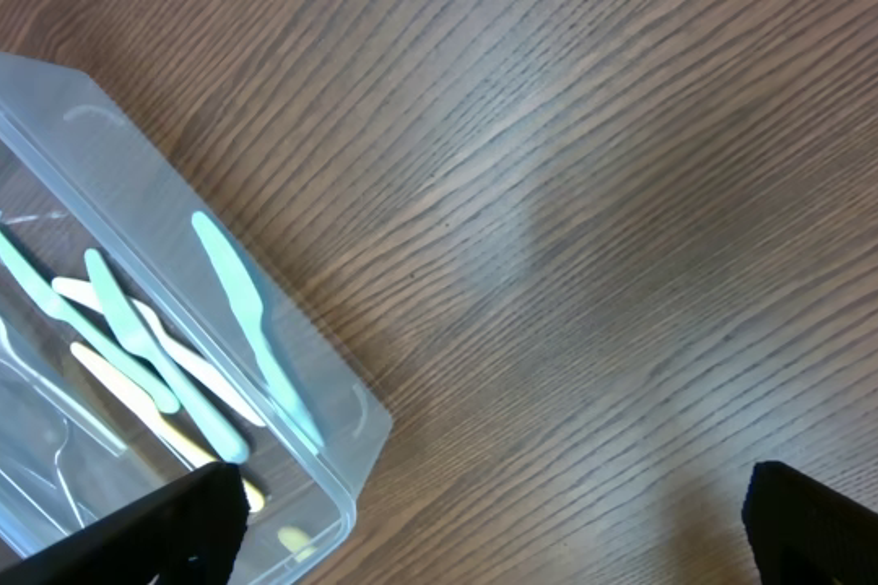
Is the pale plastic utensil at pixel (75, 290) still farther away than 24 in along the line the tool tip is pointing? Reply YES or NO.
NO
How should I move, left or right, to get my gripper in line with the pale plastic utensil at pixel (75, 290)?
Left
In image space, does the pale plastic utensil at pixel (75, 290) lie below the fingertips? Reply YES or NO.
NO
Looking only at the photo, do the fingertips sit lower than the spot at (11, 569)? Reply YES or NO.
NO
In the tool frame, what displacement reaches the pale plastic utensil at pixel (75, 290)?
11.1 in left; 3.0 in down; 9.9 in forward
